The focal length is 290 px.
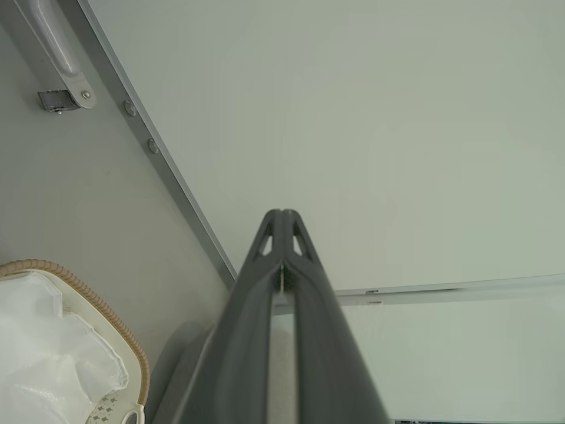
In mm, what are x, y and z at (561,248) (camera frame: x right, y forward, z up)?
(645, 651, -84)

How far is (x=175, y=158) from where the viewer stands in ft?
2.23

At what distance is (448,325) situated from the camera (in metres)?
0.90

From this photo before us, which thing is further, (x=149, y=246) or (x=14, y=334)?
(x=149, y=246)

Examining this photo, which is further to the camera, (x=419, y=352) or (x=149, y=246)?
(x=419, y=352)

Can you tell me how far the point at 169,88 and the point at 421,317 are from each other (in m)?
0.94

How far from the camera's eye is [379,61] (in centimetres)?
48.9

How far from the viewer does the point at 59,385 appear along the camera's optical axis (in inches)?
15.35

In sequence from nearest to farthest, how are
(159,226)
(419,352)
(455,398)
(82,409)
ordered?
(82,409) < (159,226) < (419,352) < (455,398)

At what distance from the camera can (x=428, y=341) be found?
3.158 ft

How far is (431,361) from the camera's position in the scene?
3.369 ft

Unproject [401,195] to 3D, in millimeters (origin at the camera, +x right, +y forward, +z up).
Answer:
(270, 649, 38)

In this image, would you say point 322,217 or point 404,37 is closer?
point 404,37

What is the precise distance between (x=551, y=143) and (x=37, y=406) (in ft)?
3.04

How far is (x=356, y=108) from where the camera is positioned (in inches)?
21.50

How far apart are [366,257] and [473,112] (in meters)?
0.42

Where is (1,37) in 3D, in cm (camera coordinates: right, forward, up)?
(-45.8, 41.4, 28.3)

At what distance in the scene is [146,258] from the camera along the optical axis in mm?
658

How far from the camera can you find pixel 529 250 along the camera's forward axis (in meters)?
0.67

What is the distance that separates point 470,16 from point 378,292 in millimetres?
701

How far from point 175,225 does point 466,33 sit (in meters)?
0.75

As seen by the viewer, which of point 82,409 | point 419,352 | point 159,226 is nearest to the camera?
point 82,409

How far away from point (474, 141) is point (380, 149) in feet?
0.56
